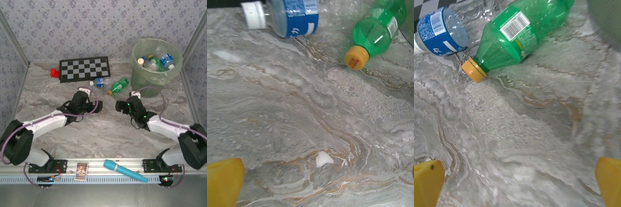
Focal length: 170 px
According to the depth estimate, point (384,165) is 21 cm from the camera.
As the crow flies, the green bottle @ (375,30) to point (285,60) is 13 cm.
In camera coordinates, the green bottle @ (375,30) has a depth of 22 cm.
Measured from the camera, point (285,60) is 24 cm away.
